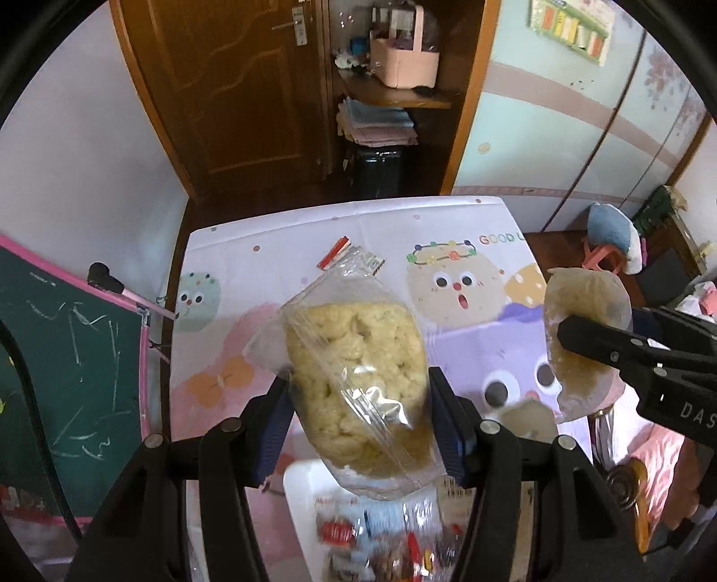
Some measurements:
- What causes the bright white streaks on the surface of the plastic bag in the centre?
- Light reflecting off the plastic
- Is it the case that point (317,265) lies farther from the camera than the snack bag seen at (353,384)? (yes/no)
- yes
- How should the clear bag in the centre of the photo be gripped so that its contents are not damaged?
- Gently, with light, even pressure
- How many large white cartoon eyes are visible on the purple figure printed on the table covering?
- Two
- Compare the wooden door seen at (233,89) with the tabletop seen at (470,359): which one is closer to the camera?
- the tabletop
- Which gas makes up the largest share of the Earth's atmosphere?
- Nitrogen
